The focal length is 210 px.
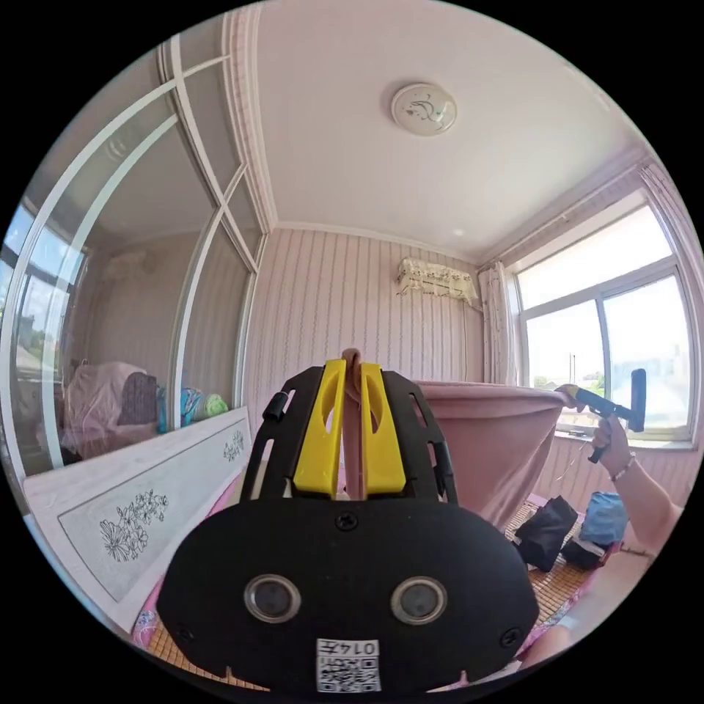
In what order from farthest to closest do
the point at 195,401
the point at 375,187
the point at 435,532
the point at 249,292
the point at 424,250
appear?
the point at 424,250 > the point at 249,292 > the point at 375,187 > the point at 195,401 > the point at 435,532

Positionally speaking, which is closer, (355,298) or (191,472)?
(191,472)

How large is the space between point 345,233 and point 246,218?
46.82 inches

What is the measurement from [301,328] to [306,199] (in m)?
1.36

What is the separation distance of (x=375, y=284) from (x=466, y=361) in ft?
4.68

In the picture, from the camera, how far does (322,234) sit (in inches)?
87.60

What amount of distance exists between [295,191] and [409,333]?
1916 mm

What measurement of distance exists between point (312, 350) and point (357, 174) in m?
1.74

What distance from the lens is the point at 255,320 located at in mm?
1988

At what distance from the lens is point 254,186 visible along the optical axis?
4.227ft

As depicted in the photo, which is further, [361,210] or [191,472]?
[361,210]

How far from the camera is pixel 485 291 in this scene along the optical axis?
2400 mm

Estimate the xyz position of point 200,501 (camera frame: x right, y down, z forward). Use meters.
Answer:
(-0.847, 0.779, 0.779)

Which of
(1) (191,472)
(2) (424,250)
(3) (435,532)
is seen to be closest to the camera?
(3) (435,532)

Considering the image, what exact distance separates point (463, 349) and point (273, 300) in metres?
2.26

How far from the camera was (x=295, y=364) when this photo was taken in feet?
6.57

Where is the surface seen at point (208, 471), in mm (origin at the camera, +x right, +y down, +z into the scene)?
(-881, 675, 952)

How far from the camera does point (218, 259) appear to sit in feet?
4.24

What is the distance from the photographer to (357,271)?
7.331ft

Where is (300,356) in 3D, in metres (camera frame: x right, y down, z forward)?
(-0.544, -0.029, 2.019)

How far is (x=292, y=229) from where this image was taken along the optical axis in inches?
85.31

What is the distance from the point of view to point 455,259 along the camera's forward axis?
2540 millimetres

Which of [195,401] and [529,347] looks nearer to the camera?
[195,401]
